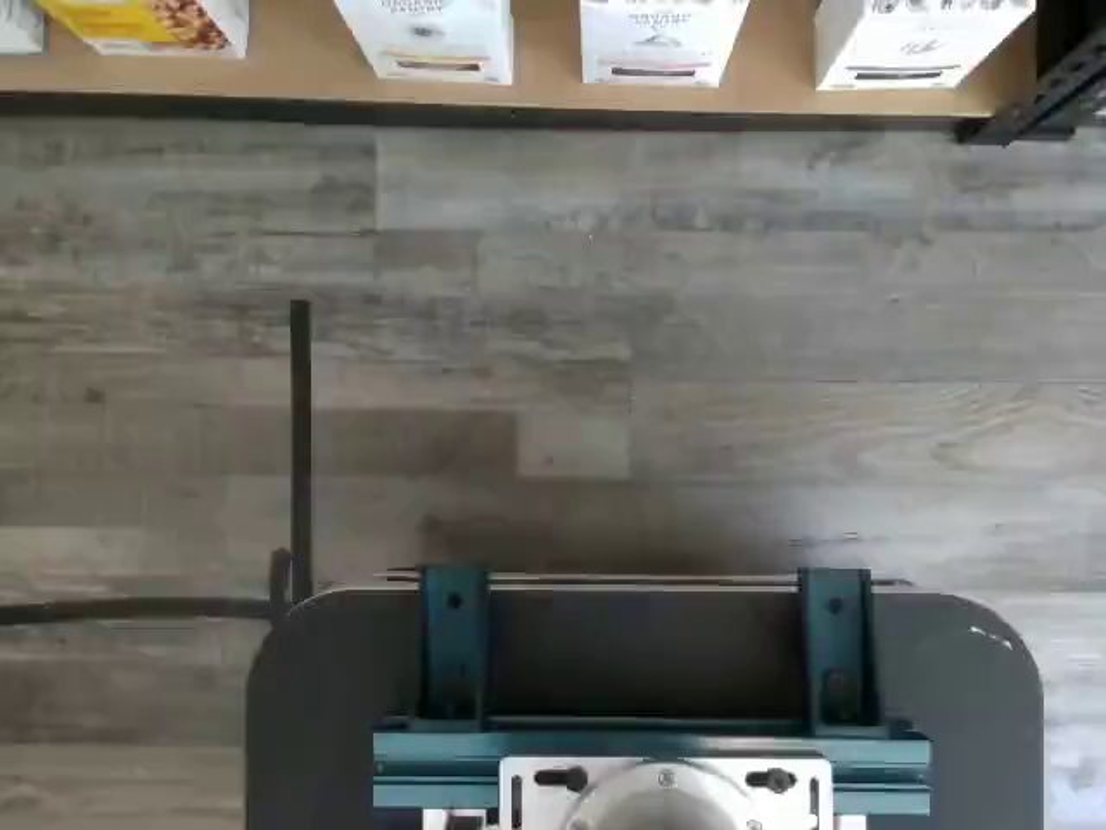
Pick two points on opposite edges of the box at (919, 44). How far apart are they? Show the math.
Physical size ≈ 14.3 cm
Edges: (816, 44), (997, 44)
Apparent size = 997 - 816 = 181 px
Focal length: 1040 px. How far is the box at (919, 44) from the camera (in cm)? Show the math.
Distance from the camera = focal length * physical size / apparent size = 1040 * 14.3 / 181 = 82.2 cm
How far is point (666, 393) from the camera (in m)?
0.985
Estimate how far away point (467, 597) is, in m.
0.640
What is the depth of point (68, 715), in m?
1.003
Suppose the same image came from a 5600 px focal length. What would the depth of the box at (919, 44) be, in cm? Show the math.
Distance from the camera = focal length * physical size / apparent size = 5600 * 14.3 / 181 = 442.4 cm
